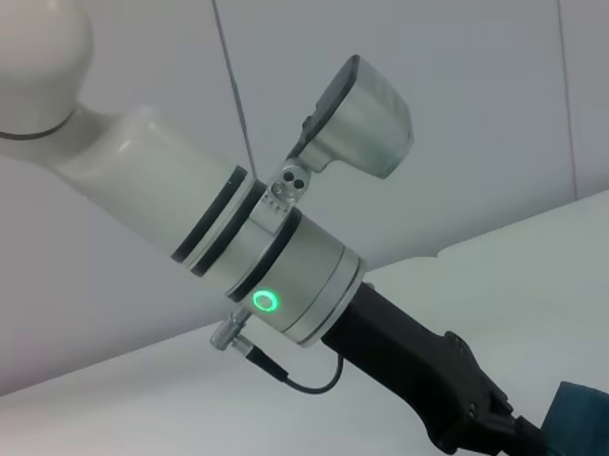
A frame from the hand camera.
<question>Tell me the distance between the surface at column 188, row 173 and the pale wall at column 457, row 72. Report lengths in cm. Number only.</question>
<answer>52.7</answer>
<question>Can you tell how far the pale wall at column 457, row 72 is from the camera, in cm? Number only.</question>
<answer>87.8</answer>
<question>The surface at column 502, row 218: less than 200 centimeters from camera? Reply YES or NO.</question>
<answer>YES</answer>
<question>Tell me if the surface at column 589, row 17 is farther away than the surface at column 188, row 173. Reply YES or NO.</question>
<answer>YES</answer>
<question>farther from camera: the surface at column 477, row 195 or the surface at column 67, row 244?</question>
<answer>surface at column 477, row 195</answer>
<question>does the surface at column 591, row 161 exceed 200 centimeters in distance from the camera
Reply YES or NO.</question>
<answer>NO</answer>
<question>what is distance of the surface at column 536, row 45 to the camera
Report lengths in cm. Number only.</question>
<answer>90.5</answer>
